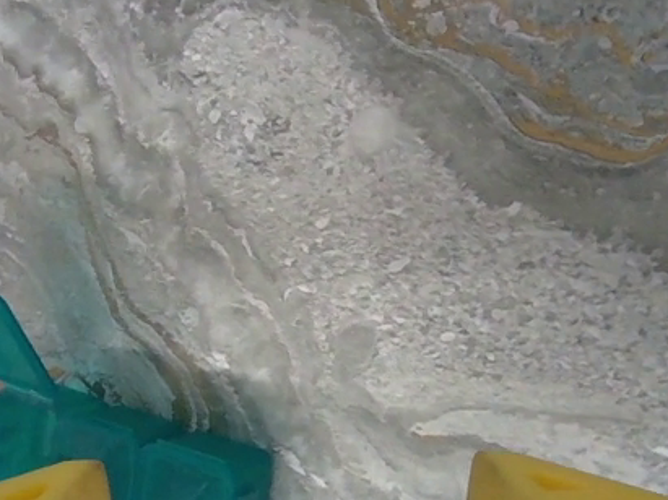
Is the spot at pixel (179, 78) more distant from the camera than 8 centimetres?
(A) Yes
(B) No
A
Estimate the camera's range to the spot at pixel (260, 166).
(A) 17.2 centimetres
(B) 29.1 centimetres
A
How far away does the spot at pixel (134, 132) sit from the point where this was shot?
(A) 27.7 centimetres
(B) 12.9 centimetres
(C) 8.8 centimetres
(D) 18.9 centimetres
D
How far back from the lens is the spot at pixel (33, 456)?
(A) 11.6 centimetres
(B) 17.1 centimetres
B
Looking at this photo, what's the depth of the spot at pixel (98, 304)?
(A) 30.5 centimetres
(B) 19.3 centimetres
B
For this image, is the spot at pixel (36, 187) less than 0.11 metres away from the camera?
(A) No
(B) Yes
A
